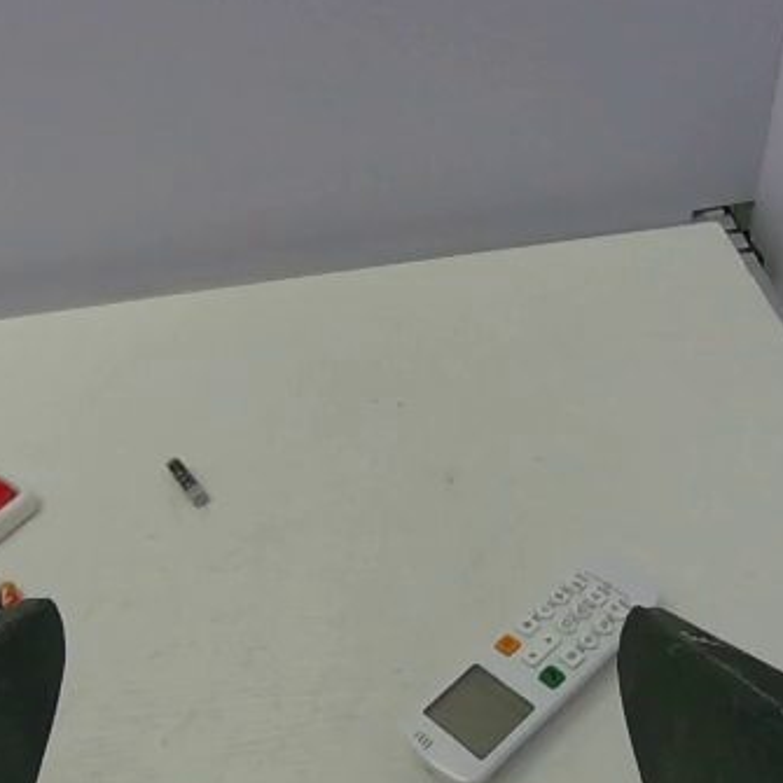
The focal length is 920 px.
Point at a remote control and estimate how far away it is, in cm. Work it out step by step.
Pixel: (559, 643)
Endpoints: (500, 633), (566, 700)
Apparent size = sqrt((566 - 500)^2 + (700 - 633)^2) = 94 px
Physical size ≈ 4.4 cm
Depth = focal length * physical size / apparent size = 920 * 4.4 / 94 = 43.1 cm
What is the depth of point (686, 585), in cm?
46.8
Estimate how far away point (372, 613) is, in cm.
48.4
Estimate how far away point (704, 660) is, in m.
0.116
